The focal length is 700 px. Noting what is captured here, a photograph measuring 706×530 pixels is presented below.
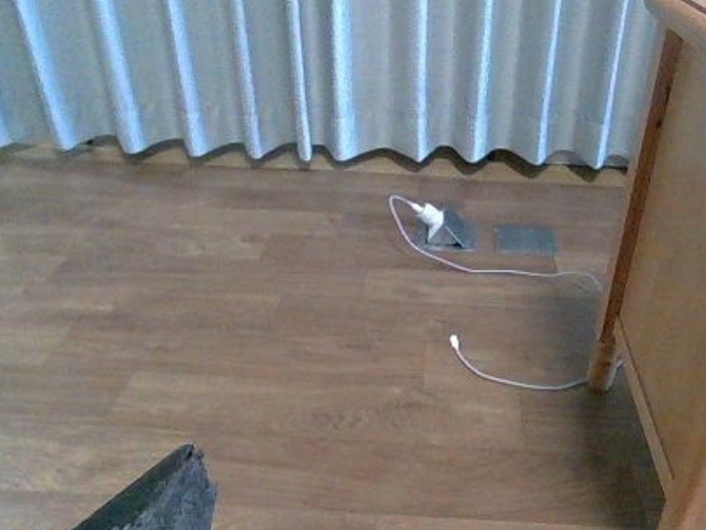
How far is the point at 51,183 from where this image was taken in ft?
5.398

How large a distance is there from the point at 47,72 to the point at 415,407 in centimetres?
120.9

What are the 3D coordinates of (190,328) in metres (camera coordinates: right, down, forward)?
(-0.255, 0.102, 1.127)

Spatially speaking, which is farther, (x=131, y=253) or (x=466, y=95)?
(x=466, y=95)

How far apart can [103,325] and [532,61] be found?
1074 mm

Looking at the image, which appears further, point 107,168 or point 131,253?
point 107,168

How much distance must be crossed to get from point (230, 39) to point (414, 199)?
1.721 feet

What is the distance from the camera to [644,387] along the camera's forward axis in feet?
2.413

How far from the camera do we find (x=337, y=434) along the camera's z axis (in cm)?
90.2

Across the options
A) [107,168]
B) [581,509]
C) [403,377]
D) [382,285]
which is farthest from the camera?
[107,168]

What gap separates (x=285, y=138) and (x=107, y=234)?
496mm

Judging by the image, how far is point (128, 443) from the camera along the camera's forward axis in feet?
2.949

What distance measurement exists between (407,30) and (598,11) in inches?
16.60

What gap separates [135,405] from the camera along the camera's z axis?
96.7 cm

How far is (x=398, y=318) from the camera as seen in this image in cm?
114.4

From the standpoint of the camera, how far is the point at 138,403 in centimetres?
97.1

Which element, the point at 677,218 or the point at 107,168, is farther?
the point at 107,168

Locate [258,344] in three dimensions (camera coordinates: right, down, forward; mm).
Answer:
(-143, 123, 1085)

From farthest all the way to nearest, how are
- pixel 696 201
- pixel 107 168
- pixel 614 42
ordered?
pixel 107 168
pixel 614 42
pixel 696 201

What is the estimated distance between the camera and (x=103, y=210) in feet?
4.998

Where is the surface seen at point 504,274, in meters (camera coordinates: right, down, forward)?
(0.281, 0.018, 1.272)

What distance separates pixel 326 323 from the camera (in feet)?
3.727

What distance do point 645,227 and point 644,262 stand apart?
4.0cm
